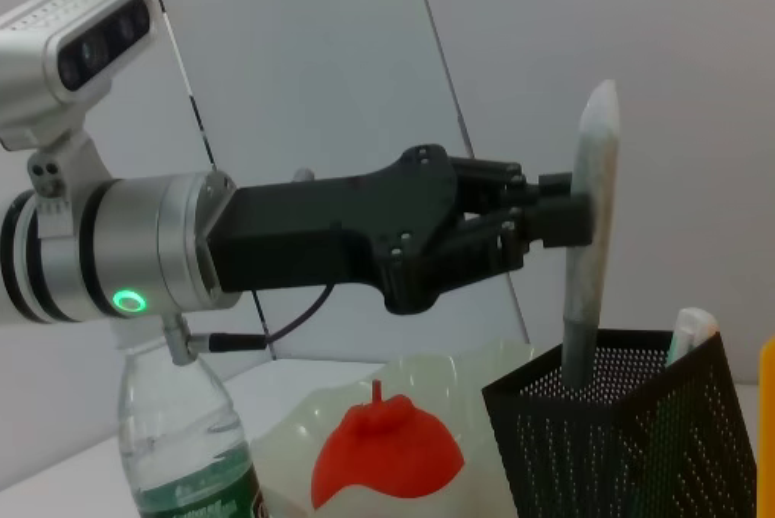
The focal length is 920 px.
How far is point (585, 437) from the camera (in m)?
0.347
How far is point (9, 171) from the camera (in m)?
0.899
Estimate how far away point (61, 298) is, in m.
0.368
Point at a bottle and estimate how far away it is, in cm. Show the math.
Position in the image: (186, 462)
Edge pixels: (119, 442), (233, 407)
Size in the image = sqrt((233 - 119)^2 + (442 - 407)^2) = 119 px
Physical size ≈ 5.6 cm
Depth = focal length * physical size / size in the image = 920 * 5.6 / 119 = 43.3 cm
